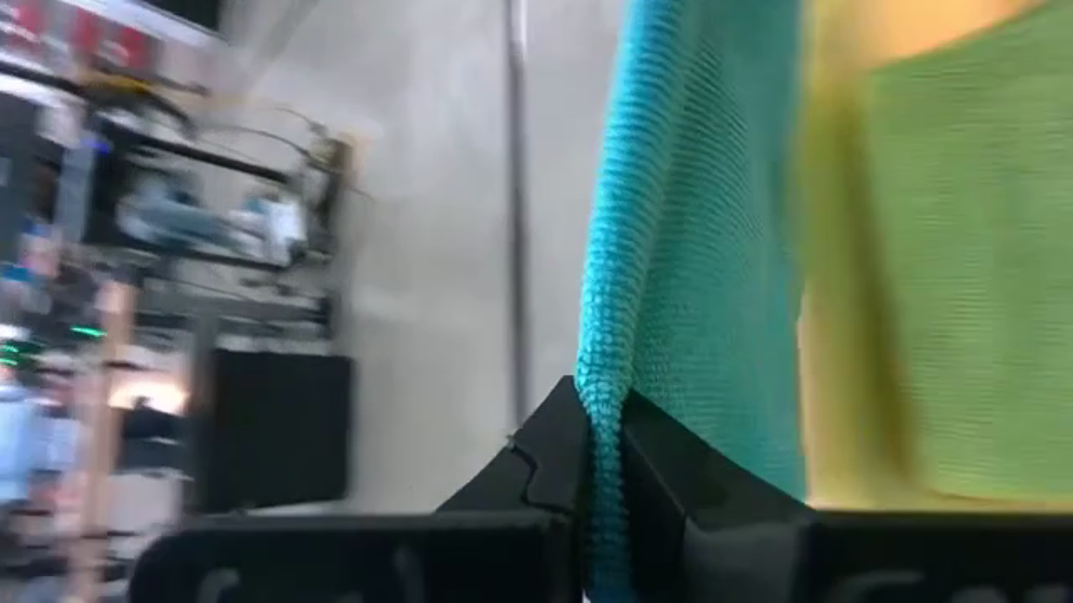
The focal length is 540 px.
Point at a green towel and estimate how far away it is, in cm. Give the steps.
Pixel: (969, 103)
Opposite edges: (968, 39), (968, 494)
Apparent span = 494 − 39 = 455 px
Physical span ≈ 16.0 cm
Distance = focal length × physical span / apparent span = 540 × 16.0 / 455 = 19.0 cm
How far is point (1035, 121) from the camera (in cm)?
17.2
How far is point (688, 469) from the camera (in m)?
0.068
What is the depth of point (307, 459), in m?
2.113
